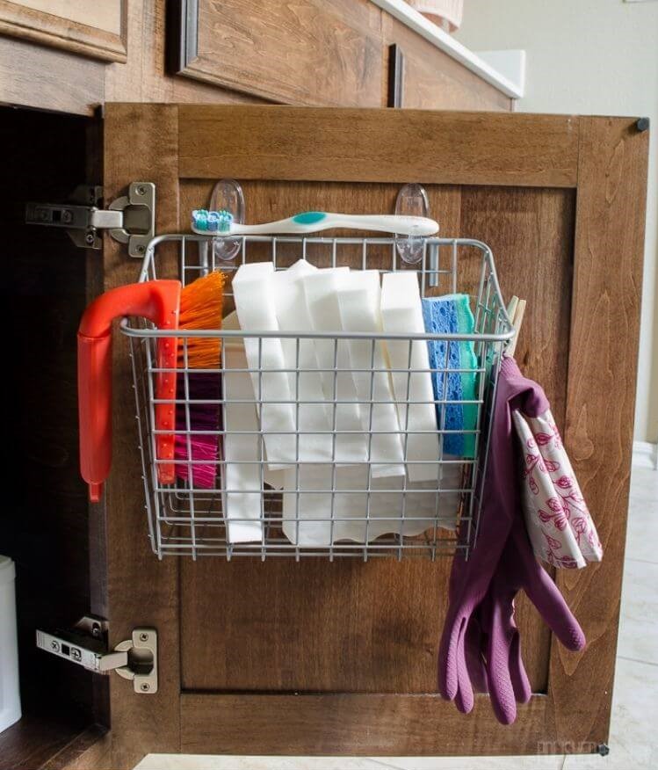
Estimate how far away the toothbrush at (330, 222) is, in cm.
90.6
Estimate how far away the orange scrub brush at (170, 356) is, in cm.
82.7
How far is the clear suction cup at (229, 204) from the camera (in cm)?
92.8
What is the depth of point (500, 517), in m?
0.848
